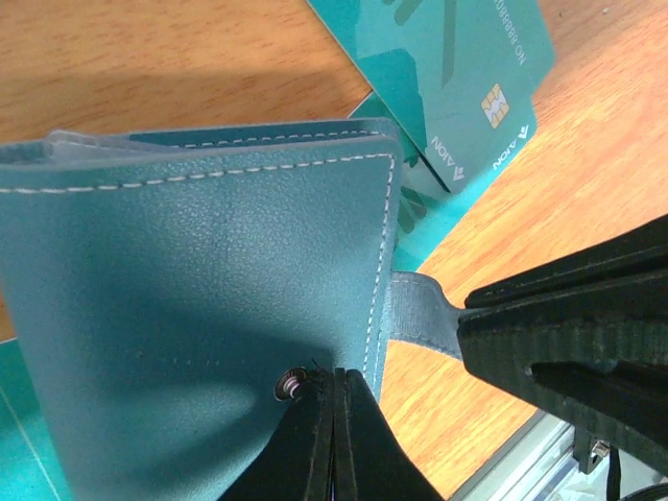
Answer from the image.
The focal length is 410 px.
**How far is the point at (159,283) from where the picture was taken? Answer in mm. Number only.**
64

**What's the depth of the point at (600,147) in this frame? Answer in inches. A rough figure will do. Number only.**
6

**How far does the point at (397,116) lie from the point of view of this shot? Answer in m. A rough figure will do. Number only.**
0.10

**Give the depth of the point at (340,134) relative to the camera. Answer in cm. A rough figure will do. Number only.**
9

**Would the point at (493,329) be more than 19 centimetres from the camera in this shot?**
no

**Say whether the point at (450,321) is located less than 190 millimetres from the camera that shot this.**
yes

